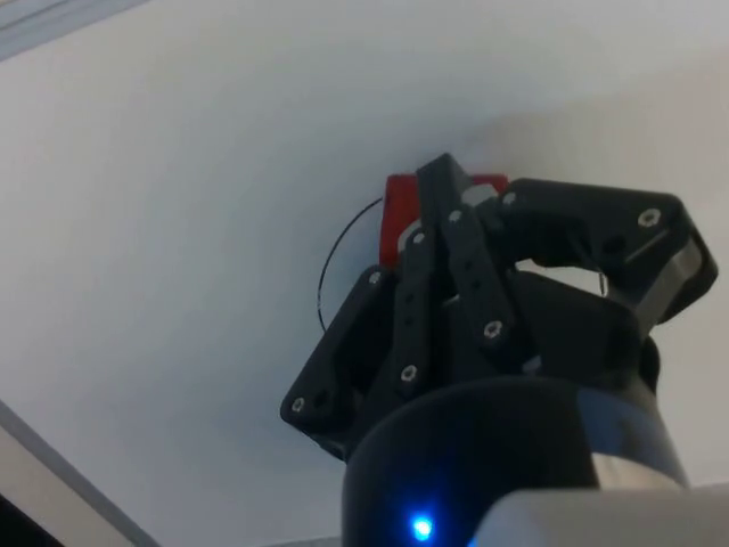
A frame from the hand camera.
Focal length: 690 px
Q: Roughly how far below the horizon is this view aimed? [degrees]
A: 49
